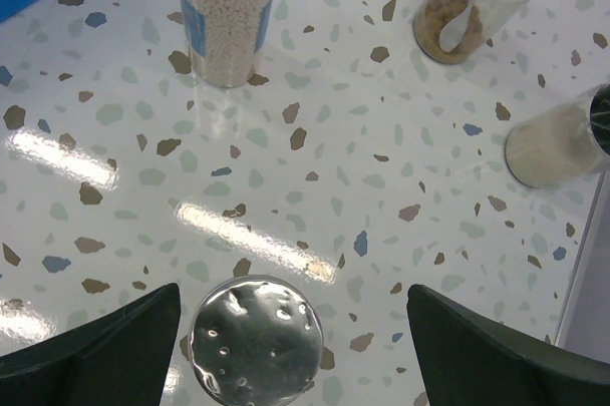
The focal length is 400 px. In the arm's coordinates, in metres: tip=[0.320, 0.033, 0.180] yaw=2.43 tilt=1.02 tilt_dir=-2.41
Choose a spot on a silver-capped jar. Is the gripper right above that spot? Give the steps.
Silver-capped jar: at (256, 344)
Where the gripper would land: (284, 294)
Error right in the image ≈ -0.011 m
Error up in the image ≈ -0.020 m
Image right, in the arm's axes = (cos(yaw), sin(yaw)) = (cos(2.43), sin(2.43)) = (-0.757, 0.653)
Image up, in the arm's axes = (-sin(yaw), cos(yaw)) = (-0.653, -0.757)
Move = error right · image right + error up · image up = -0.011 · (-0.757, 0.653) + (-0.020) · (-0.653, -0.757) = (0.021, 0.008) m
Target = tip + move = (0.320, 0.033) + (0.021, 0.008) = (0.341, 0.041) m
Length of the move = √(0.021² + 0.008²) = 0.022 m
Lined up (within 0.02 m)? 0.022 ≥ 0.02, so no
